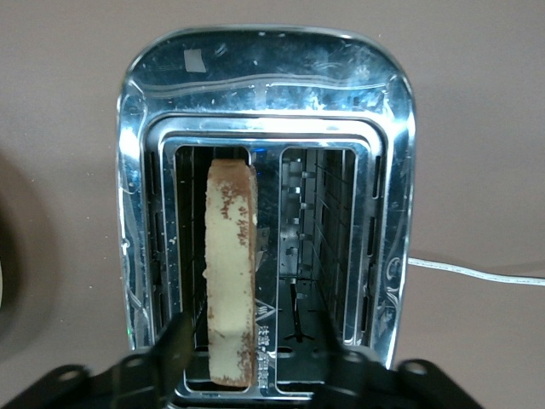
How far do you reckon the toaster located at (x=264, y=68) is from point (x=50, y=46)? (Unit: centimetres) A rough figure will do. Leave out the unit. 28
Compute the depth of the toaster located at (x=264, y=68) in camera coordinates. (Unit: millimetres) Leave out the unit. 151
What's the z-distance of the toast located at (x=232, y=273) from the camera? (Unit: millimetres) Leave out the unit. 127
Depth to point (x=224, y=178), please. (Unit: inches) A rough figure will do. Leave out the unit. 5
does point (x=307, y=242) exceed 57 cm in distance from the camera no
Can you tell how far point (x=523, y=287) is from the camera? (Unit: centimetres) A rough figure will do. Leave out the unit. 37
